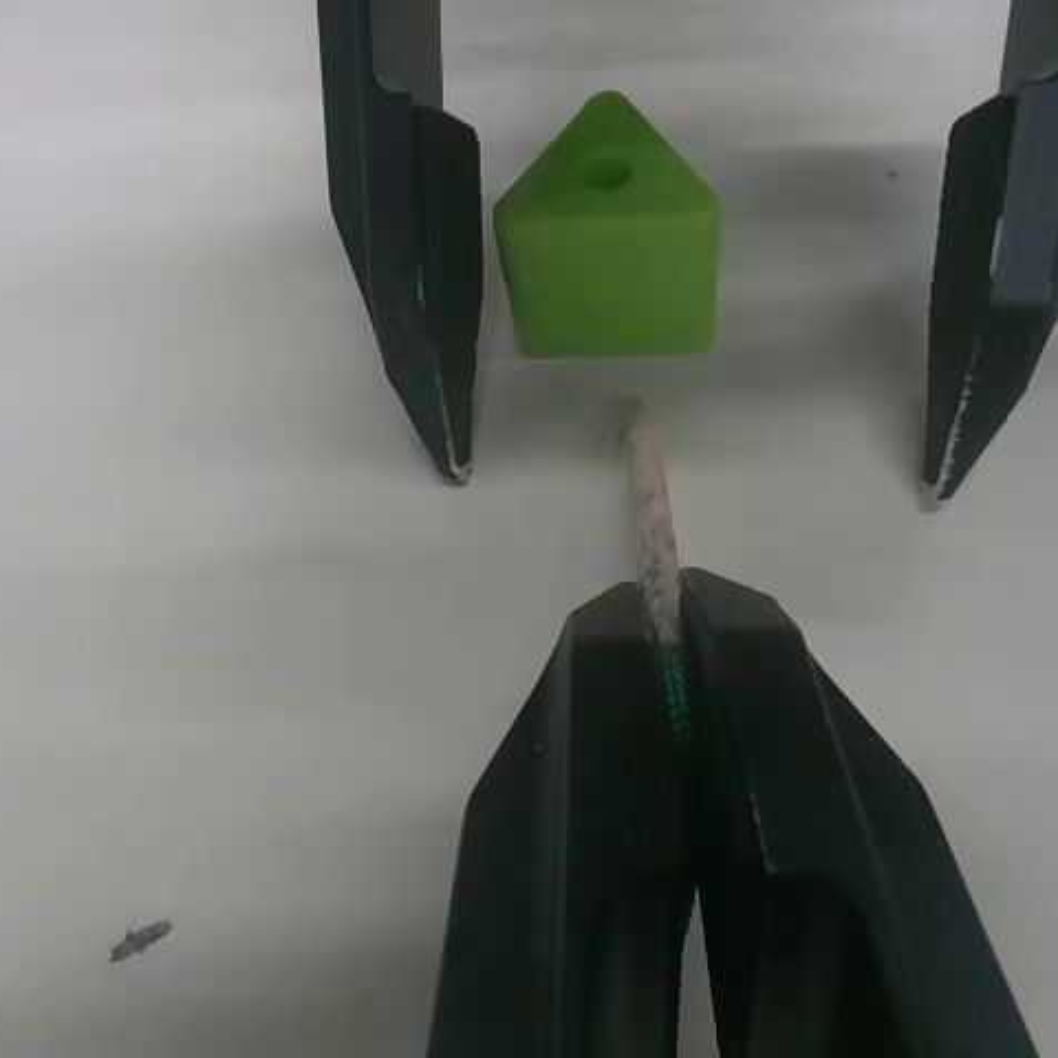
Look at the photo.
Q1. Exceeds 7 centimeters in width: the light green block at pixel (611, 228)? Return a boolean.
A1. False

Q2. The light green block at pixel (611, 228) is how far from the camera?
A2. It's about 11.9 centimeters away.

